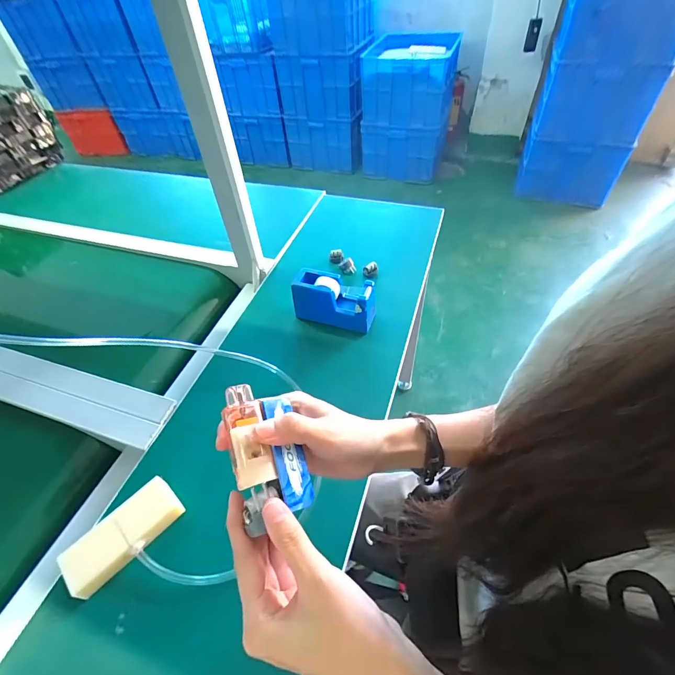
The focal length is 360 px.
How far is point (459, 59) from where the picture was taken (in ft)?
6.238

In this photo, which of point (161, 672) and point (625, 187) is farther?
point (625, 187)

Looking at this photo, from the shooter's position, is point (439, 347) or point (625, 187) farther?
point (625, 187)

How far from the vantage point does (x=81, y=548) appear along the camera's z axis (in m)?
0.387

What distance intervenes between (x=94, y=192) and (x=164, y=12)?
30.48 inches

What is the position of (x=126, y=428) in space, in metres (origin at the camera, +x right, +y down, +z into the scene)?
(-0.298, 0.129, 0.514)

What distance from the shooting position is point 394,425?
31.6cm

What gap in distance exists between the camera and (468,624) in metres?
0.383

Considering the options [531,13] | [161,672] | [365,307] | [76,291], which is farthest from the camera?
[531,13]

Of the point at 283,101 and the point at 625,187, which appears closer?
the point at 625,187

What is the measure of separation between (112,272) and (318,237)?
473 mm

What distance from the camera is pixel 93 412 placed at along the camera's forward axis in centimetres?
53.3

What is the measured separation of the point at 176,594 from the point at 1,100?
4.210 feet

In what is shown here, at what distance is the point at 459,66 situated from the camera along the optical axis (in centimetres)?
197.3

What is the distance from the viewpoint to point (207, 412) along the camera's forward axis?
52.3cm

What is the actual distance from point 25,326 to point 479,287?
6.111ft

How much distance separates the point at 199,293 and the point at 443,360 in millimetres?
1016

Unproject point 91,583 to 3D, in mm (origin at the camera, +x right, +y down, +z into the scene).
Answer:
(-255, 254, 376)

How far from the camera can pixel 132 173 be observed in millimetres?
1059

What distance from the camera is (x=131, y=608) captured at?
37.9 centimetres

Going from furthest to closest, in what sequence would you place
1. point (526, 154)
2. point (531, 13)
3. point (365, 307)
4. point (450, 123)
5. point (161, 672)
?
point (450, 123)
point (526, 154)
point (531, 13)
point (365, 307)
point (161, 672)

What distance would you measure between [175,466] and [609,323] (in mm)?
489

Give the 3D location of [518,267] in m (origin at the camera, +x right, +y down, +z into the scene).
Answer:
(0.879, -0.339, 1.764)
